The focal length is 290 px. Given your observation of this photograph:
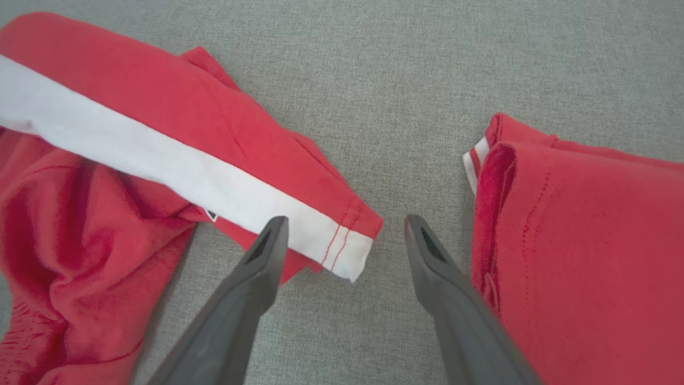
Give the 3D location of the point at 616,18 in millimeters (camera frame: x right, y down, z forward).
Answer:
(184, -117, 179)

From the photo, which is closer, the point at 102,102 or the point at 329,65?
the point at 102,102

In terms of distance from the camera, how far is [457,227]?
14.9 cm

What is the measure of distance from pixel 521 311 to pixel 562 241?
0.03m

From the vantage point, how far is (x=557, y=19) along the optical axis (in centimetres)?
18.2

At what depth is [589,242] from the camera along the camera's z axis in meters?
0.11

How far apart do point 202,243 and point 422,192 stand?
0.12 metres

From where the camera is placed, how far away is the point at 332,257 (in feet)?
0.40

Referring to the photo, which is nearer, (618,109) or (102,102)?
(102,102)

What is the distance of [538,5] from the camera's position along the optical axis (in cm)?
18.7

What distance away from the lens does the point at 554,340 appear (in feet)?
0.36

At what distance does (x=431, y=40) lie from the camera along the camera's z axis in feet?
0.61

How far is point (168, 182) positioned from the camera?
0.415ft

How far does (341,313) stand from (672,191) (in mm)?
153

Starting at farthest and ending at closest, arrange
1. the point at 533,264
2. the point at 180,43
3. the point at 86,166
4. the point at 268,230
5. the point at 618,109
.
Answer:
the point at 180,43 > the point at 618,109 > the point at 86,166 > the point at 533,264 > the point at 268,230

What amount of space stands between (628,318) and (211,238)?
197mm

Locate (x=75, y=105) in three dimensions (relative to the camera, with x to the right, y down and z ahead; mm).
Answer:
(-119, -39, 132)

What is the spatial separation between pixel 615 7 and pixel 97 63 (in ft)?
1.03

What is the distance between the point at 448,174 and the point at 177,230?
0.14 m

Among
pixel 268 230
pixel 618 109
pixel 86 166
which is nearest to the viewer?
pixel 268 230

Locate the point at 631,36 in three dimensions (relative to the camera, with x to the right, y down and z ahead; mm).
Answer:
(189, -102, 174)

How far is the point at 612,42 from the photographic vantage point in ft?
0.57

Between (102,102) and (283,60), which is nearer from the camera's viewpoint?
(102,102)
